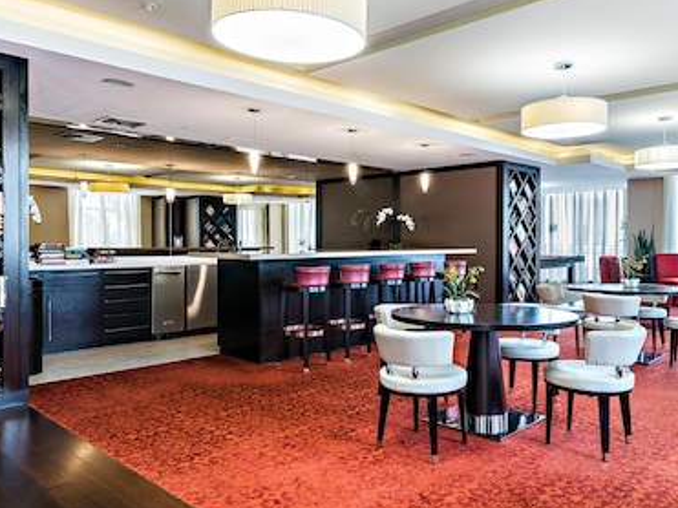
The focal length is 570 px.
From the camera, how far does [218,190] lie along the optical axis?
37.5 ft

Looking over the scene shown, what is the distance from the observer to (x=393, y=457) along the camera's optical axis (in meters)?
3.40

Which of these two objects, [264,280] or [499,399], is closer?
[499,399]

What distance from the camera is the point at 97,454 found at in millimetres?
3349

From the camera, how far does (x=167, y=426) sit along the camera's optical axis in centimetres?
403

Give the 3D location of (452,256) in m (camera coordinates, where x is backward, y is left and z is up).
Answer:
(-9.13, -1.84, -0.04)

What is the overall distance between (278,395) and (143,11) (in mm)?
3131

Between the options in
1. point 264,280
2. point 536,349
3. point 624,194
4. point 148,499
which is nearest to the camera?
point 148,499

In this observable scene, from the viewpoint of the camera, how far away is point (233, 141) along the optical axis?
7.27 meters

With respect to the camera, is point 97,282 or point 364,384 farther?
point 97,282

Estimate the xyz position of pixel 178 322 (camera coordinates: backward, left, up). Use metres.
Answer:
(-7.56, 2.07, -0.88)

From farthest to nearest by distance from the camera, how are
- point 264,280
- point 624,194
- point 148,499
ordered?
point 624,194 → point 264,280 → point 148,499

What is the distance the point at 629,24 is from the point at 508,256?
543 cm

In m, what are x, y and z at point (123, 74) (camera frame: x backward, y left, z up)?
(-4.39, 1.63, 1.37)

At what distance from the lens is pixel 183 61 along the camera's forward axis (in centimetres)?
483

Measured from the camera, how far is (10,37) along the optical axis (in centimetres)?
373

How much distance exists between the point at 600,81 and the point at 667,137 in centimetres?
373

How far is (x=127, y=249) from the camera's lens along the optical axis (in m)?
9.87

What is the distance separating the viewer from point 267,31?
116 inches

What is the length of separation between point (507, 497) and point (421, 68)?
3.85 metres

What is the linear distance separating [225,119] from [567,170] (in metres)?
6.88

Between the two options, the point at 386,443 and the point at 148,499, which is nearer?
the point at 148,499

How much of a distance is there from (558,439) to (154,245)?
814 centimetres
